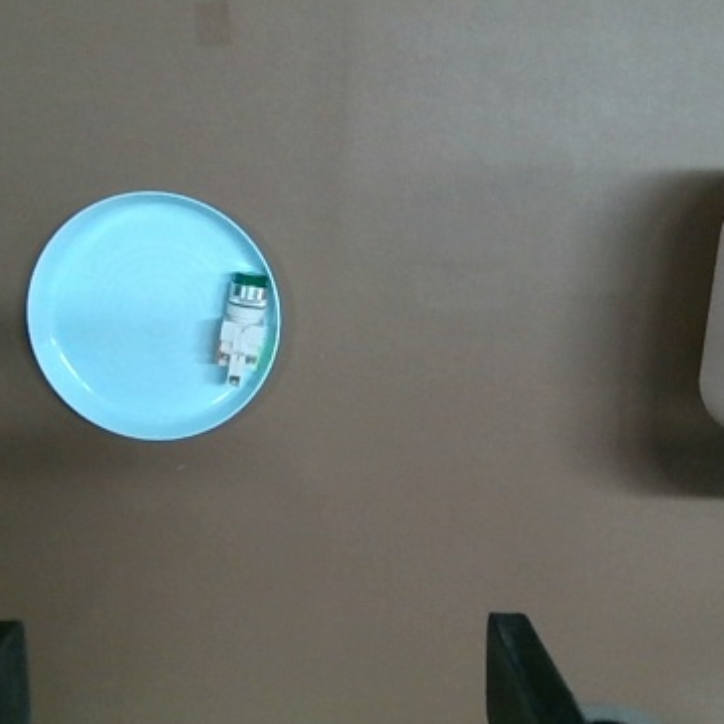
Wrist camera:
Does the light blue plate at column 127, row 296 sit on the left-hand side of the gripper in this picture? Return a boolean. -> true
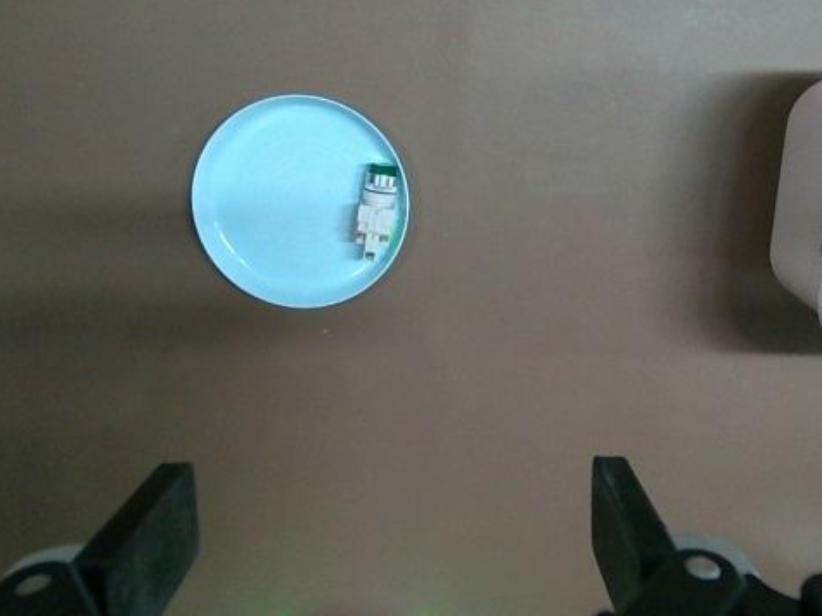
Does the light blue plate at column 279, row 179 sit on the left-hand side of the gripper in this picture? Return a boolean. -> true
